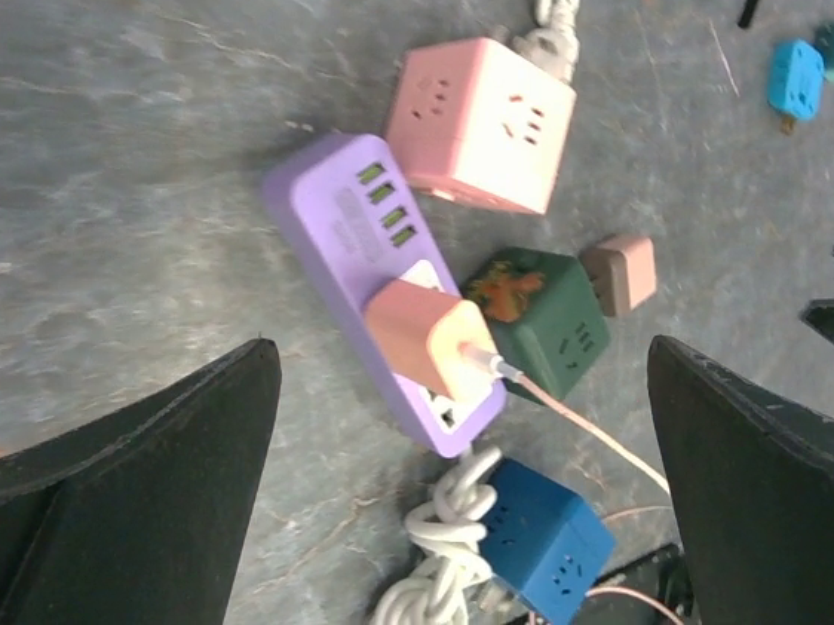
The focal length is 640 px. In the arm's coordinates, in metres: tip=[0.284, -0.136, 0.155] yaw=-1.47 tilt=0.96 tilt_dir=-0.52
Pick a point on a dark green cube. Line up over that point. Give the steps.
Dark green cube: at (530, 290)
Going straight down, the gripper lands at: (230, 275)
Offset right in the picture ≈ 0.128 m
Offset up in the picture ≈ -0.015 m
Picture right, in the arm's axes = (cos(yaw), sin(yaw)) = (cos(-1.47), sin(-1.47)) = (0.101, -0.995)
Picture up, in the arm's axes = (-sin(yaw), cos(yaw)) = (0.995, 0.101)
Move = offset right × picture right + offset up × picture up = 0.128 × (0.101, -0.995) + (-0.015) × (0.995, 0.101) = (-0.002, -0.129) m
Goal = tip + move = (0.284, -0.136) + (-0.002, -0.129) = (0.282, -0.265) m
Length of the move = √((-0.002)² + (-0.129)²) = 0.129 m
Already lined up (within 0.02 m)? 0.129 ≥ 0.02, so no
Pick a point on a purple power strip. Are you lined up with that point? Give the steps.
Purple power strip: at (342, 208)
Going straight down, the gripper lands at: (230, 275)
Offset right in the picture ≈ 0.035 m
Offset up in the picture ≈ 0.027 m
Picture right, in the arm's axes = (cos(yaw), sin(yaw)) = (cos(-1.47), sin(-1.47)) = (0.101, -0.995)
Picture up, in the arm's axes = (-sin(yaw), cos(yaw)) = (0.995, 0.101)
Move = offset right × picture right + offset up × picture up = 0.035 × (0.101, -0.995) + 0.027 × (0.995, 0.101) = (0.030, -0.032) m
Goal = tip + move = (0.284, -0.136) + (0.030, -0.032) = (0.314, -0.168) m
Length of the move = √(0.030² + (-0.032)²) = 0.044 m
Lined up (within 0.02 m)? 0.044 ≥ 0.02, so no
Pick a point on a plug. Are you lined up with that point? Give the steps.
Plug: at (483, 106)
Going straight down, the gripper lands at: (230, 275)
Offset right in the picture ≈ 0.083 m
Offset up in the picture ≈ 0.067 m
Picture right, in the arm's axes = (cos(yaw), sin(yaw)) = (cos(-1.47), sin(-1.47)) = (0.101, -0.995)
Picture up, in the arm's axes = (-sin(yaw), cos(yaw)) = (0.995, 0.101)
Move = offset right × picture right + offset up × picture up = 0.083 × (0.101, -0.995) + 0.067 × (0.995, 0.101) = (0.075, -0.076) m
Goal = tip + move = (0.284, -0.136) + (0.075, -0.076) = (0.359, -0.212) m
Length of the move = √(0.075² + (-0.076)²) = 0.107 m
Lined up (within 0.02 m)? 0.107 ≥ 0.02, so no
